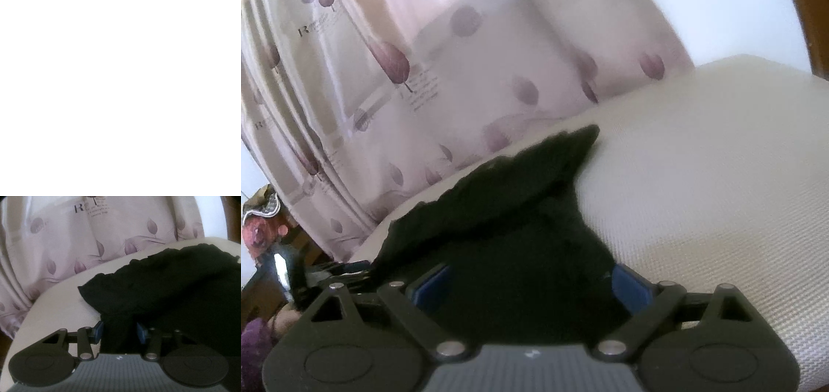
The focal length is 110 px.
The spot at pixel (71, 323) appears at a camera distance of 22.9 cm.
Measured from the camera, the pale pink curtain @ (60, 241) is 41.5 cm away.
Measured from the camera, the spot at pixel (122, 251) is 49.8 cm away.
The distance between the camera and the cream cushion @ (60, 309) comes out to 29.3 cm.
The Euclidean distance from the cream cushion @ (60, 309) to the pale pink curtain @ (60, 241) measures 31.9 cm.
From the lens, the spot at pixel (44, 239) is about 38.7 cm away.
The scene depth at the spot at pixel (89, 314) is 23.7 cm.
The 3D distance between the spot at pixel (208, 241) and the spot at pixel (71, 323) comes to 72.3 cm.
